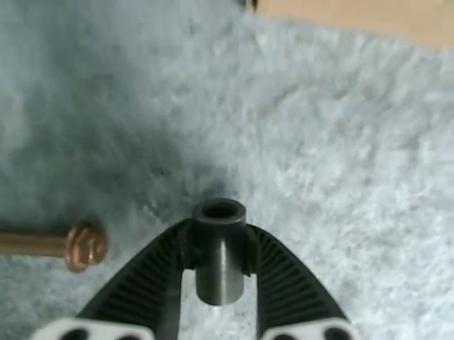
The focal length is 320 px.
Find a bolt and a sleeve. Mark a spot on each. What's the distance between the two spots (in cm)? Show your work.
Bolt: pixel (50, 244), depth ~ 13.0 cm
Sleeve: pixel (220, 277), depth ~ 11.5 cm
Difference across the image ~ 7.0 cm
Depth difference = 13.0 - 11.5 = 1.5 cm
Distance = sqrt(difference across the image**2 + depth difference**2) = sqrt(7.0**2 + 1.5**2) = 7.2 cm
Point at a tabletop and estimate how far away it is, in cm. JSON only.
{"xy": [340, 142], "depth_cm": 13.1}
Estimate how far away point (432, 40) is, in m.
0.125
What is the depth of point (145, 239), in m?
0.136
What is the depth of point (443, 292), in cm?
13.8
